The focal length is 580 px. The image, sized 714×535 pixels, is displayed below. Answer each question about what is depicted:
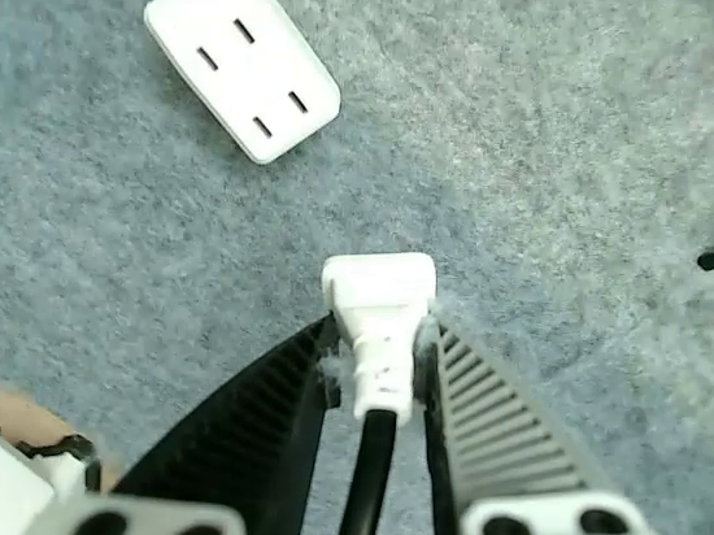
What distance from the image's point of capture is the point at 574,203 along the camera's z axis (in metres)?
0.18

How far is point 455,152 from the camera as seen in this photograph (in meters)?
0.17

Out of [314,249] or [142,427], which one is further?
[142,427]

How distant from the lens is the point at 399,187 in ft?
0.60

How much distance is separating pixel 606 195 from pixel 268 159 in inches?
4.00

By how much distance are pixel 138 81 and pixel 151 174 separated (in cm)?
2.9

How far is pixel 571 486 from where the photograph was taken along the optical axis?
81 mm

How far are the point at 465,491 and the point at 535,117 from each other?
0.12 metres

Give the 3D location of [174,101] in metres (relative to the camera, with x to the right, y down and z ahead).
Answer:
(-0.054, -0.049, 0.176)

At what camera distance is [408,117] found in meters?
0.17

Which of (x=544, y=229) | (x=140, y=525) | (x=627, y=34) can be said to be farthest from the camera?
(x=544, y=229)

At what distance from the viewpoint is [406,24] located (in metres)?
0.16

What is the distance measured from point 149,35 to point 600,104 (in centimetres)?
12.9

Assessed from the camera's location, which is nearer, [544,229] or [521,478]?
[521,478]

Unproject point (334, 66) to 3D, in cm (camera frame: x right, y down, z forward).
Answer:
(-0.6, -5.7, 16.6)

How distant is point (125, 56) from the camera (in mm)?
171

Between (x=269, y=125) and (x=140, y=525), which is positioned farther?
(x=269, y=125)

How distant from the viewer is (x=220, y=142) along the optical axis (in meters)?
0.18

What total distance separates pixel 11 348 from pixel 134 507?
0.19m

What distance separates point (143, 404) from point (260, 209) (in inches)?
4.09

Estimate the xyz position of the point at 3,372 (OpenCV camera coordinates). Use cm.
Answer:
(-14.0, 4.1, 23.9)

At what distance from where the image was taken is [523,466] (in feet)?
0.28

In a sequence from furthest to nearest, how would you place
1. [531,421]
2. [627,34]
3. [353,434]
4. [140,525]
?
[353,434] > [627,34] > [531,421] > [140,525]
